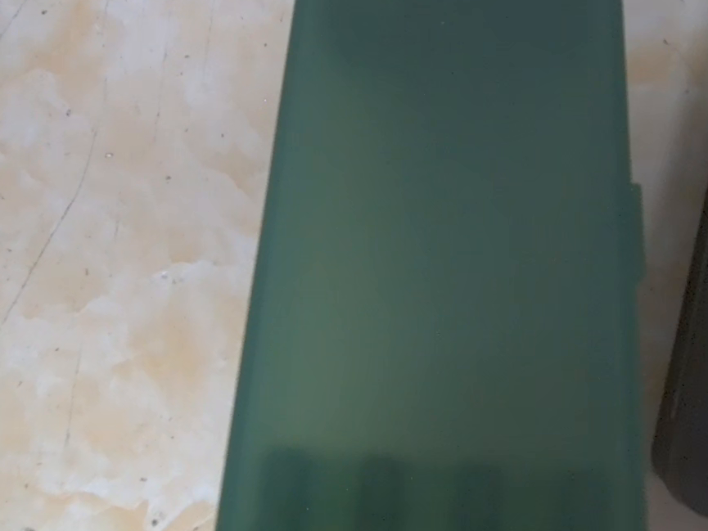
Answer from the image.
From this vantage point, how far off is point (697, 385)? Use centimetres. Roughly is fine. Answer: 11 centimetres
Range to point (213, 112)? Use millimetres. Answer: 187 millimetres
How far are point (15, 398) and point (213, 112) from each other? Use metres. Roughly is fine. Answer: 0.11 metres
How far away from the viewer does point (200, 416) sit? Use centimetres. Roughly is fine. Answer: 17 centimetres
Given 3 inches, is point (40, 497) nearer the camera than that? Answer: no
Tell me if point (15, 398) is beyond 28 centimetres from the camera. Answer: no
